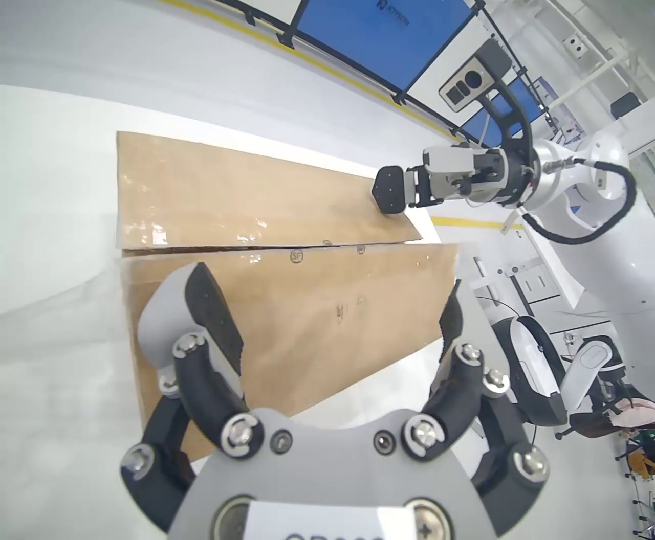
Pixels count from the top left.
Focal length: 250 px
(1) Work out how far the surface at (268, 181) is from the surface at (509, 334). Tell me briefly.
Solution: Estimated: 188.8cm.
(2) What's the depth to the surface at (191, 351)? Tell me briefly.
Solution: It's 7.5cm away.
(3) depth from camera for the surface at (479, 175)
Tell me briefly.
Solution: Around 22.7cm.
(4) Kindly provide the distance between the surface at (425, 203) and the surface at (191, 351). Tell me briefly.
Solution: About 28.6cm.
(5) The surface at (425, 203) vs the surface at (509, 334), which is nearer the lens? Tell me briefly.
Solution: The surface at (425, 203), I think.
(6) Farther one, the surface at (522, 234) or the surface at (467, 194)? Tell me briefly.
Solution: The surface at (522, 234) is deeper.
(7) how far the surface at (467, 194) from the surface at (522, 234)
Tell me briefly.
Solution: Around 437.0cm.
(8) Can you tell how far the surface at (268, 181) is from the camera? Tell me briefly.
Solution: Maybe 23.4cm.
